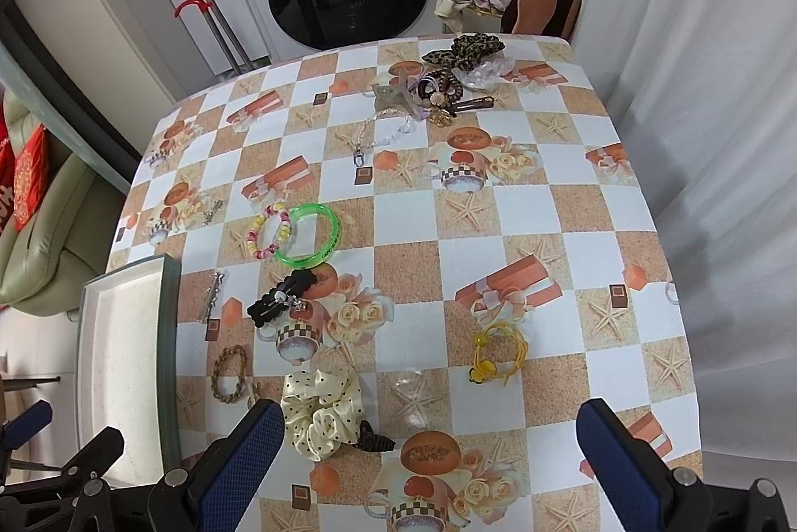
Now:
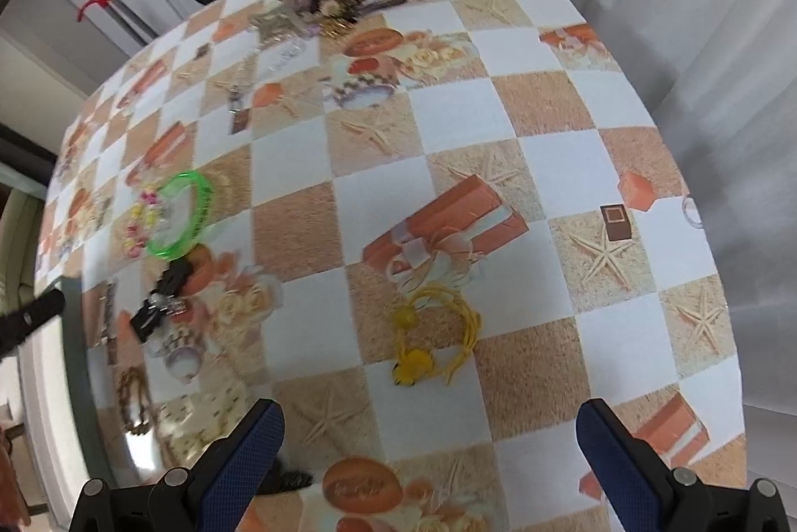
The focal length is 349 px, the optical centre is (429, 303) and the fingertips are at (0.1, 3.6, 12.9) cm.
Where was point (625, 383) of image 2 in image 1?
[614, 400]
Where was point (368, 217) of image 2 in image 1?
[461, 271]
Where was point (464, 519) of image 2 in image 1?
[500, 482]
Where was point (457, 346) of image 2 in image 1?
[512, 362]
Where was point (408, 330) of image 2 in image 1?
[481, 348]
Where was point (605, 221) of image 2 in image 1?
[611, 295]
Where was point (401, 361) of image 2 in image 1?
[475, 367]
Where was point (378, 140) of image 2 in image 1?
[471, 218]
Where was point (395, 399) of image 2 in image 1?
[467, 392]
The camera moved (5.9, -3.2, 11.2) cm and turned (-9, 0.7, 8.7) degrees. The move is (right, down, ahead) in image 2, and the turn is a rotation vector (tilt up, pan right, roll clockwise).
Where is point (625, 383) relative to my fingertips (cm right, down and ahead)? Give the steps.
Same point in image 1: (614, 400)
Lens distortion: large, but it mostly cancels out here
Corrected for the turn = (614, 400) rotated by (9, -0.7, -8.7) degrees = (612, 315)
Disparity in y = 315 - 383 = -68 px
Pixels from centre = 315 - 303 = 12 px
Depth = (focal length * move down - pixels from centre * move ahead) / disparity = (349 * (-3.2) - 12 * 11.2) / (-68) = (-1116.8 - 134.4) / (-68) = -1251.2 / (-68) = 18.4 cm
Right of the camera: about 12.0 cm
Down from the camera: about 4.9 cm
From the fingertips = (right, down, depth) - fingertips = (12.0, 4.9, 18.4) - (0.1, 3.6, 12.9) = (11.9, 1.3, 5.5) cm
Between the fingers? no
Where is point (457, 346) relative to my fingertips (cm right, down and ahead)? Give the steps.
Same point in image 1: (512, 362)
Lens distortion: too large to triangulate
Depth by eye: about 20.6 cm
Right of the camera = (x - centre x) * depth / focal length = (457 - 429) * 20.6 / 349 = 1.7 cm
Down from the camera = (y - centre y) * depth / focal length = (346 - 303) * 20.6 / 349 = 2.5 cm
From the fingertips = (right, down, depth) - fingertips = (1.7, 2.5, 20.6) - (0.1, 3.6, 12.9) = (1.6, -1.1, 7.7) cm
Between the fingers? no
